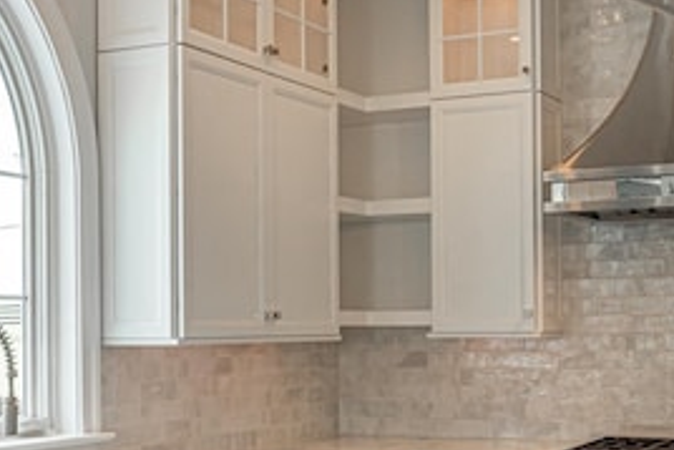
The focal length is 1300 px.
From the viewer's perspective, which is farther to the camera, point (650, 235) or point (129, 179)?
point (650, 235)

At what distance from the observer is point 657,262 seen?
5.11 m

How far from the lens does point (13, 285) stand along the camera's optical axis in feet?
13.4

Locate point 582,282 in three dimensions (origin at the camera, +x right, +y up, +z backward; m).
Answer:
(0.99, -0.23, -5.24)

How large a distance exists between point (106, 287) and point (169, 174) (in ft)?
1.39

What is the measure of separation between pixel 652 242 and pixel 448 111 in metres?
0.95

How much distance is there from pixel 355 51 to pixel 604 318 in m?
1.55

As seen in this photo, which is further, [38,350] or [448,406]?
[448,406]

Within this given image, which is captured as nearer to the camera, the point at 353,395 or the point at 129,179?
the point at 129,179

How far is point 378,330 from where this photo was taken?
564 centimetres

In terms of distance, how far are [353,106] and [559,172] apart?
1.02m

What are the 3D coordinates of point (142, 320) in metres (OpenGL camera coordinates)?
(-0.62, -0.31, -4.18)

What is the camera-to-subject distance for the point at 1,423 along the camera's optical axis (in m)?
3.92

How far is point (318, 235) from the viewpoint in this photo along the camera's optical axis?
4.95m

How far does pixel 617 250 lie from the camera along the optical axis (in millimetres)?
5191

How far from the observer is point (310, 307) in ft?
16.0

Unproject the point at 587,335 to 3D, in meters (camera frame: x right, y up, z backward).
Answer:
(1.01, -0.45, -5.22)

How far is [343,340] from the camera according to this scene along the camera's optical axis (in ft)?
18.8

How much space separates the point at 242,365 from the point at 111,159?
114cm

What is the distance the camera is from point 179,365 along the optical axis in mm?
4650

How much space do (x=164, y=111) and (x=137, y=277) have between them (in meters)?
0.54
